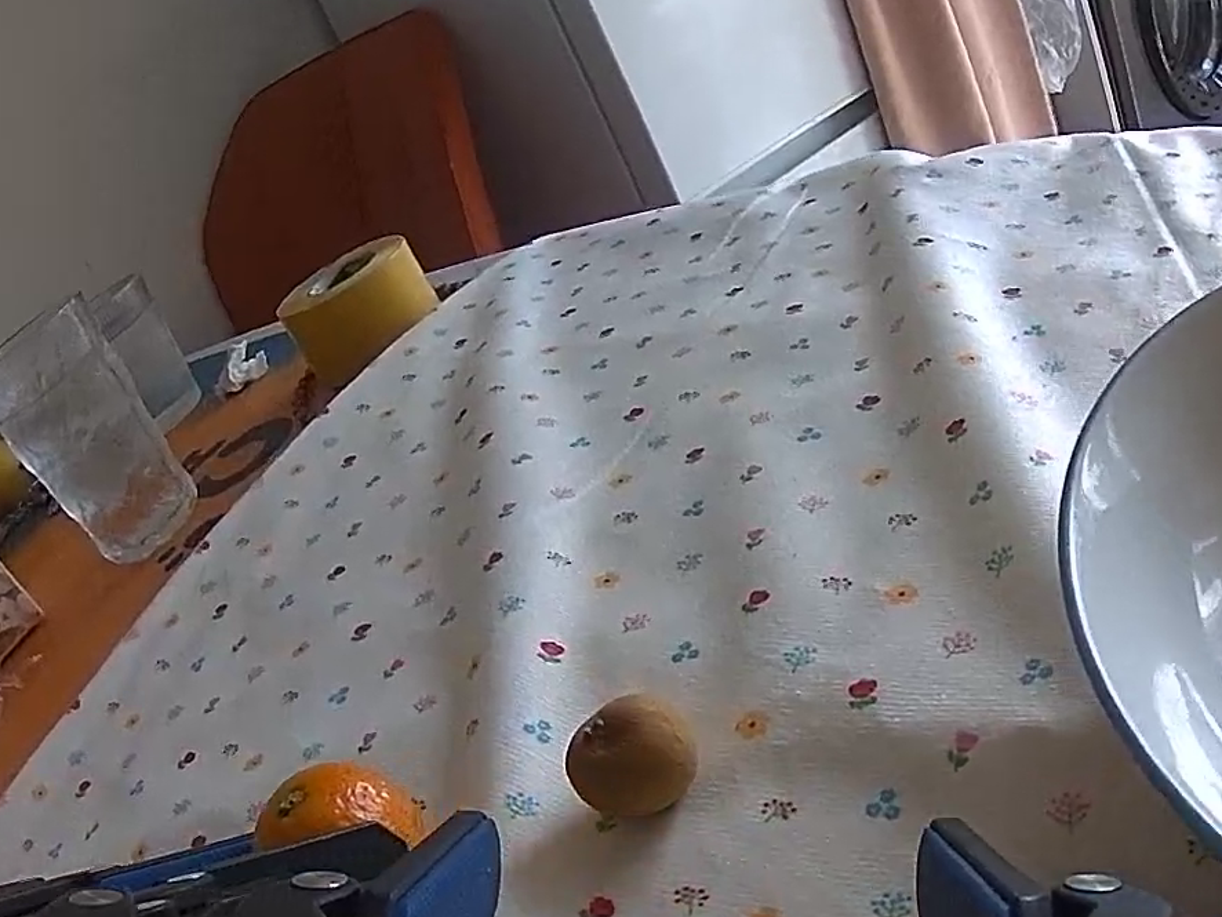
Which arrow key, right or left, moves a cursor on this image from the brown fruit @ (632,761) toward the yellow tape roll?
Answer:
Left
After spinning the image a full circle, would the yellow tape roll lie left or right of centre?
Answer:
Left
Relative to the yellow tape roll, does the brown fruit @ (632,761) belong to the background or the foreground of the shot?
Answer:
The foreground
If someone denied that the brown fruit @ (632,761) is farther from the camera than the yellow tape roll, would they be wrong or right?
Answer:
Right
